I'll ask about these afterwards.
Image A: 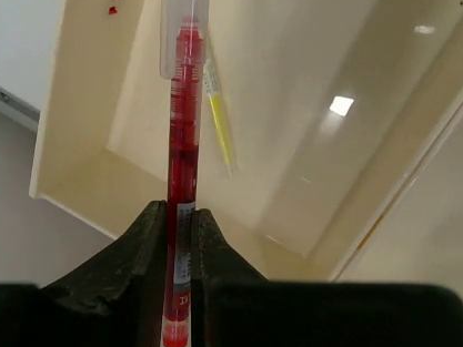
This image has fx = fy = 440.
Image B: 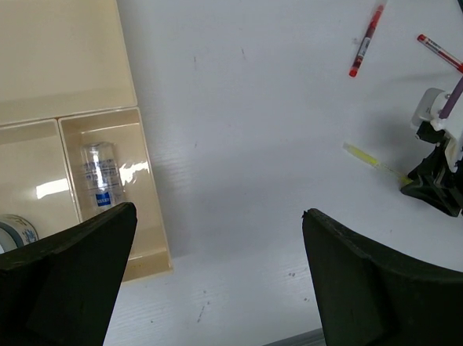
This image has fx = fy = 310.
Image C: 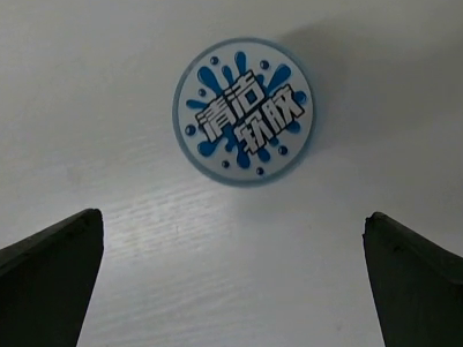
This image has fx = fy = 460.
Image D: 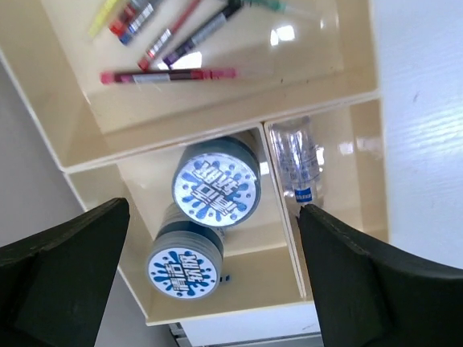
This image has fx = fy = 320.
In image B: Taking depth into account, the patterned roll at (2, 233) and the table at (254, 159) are 28 centimetres apart.
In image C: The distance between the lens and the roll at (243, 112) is 20 centimetres.
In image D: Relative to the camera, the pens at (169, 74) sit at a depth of 26 centimetres.
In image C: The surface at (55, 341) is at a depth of 12 centimetres.
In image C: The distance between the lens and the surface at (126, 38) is 27 centimetres.
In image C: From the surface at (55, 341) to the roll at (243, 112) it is 12 centimetres.
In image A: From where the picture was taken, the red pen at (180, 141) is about 13 centimetres away.
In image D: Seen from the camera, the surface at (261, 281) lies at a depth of 30 centimetres.
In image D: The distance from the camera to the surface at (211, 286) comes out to 27 centimetres.
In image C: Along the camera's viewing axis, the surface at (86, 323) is 30 centimetres out.
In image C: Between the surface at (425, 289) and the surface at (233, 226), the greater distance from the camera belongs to the surface at (233, 226).
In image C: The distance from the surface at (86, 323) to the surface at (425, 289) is 25 centimetres.
